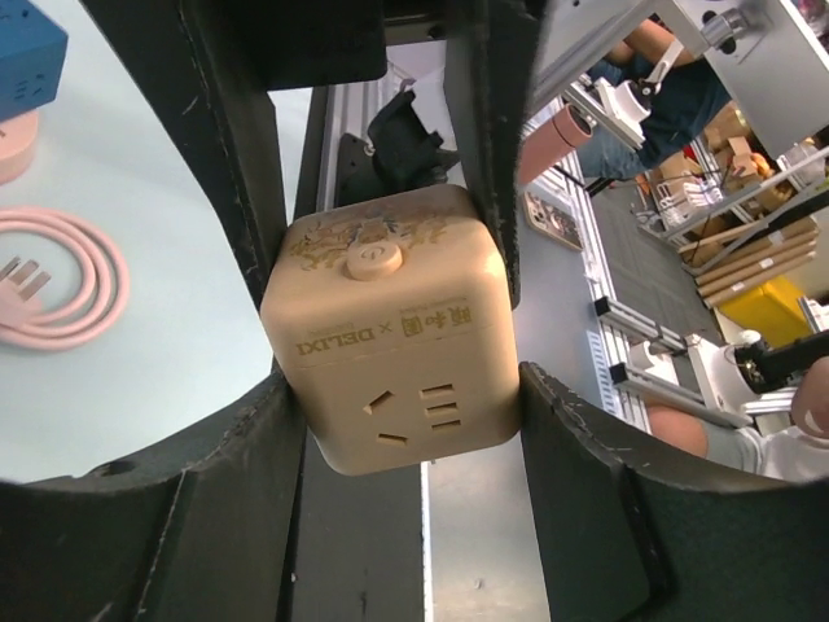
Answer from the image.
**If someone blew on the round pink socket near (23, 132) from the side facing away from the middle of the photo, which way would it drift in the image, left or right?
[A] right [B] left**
A

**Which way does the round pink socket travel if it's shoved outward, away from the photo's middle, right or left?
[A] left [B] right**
A

